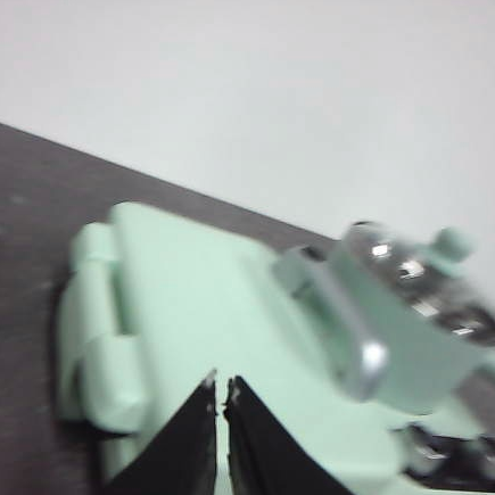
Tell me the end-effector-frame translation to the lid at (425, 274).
right 16.9 cm, then down 8.5 cm, then forward 30.1 cm
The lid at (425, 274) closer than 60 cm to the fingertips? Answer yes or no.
yes
